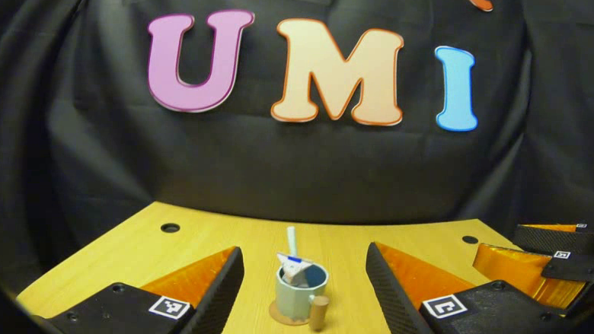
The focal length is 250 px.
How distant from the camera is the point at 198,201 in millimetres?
659

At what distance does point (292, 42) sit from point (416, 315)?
1.980 feet

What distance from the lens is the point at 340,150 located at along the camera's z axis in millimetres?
618

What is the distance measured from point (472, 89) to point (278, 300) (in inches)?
30.90

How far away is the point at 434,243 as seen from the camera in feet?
1.784

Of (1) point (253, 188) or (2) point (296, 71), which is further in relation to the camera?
(1) point (253, 188)

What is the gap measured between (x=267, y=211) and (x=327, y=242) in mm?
199

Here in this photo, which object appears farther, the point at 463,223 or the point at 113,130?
the point at 463,223

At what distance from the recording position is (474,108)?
0.583m

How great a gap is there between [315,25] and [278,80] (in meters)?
0.187

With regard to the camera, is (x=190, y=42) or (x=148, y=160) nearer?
(x=190, y=42)

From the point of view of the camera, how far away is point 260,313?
0.338 metres

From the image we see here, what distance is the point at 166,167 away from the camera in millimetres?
611

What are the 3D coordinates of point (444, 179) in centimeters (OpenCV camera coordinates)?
(45.3, 5.6, 65.6)

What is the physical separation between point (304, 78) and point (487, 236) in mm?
744

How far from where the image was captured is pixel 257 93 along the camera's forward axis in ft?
1.815

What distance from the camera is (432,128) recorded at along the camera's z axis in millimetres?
600

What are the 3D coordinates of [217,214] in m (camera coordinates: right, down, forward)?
(-0.231, 0.159, 0.674)

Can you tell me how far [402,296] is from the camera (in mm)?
85

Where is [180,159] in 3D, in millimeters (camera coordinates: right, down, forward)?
(-313, -17, 604)

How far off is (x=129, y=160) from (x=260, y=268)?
496 millimetres
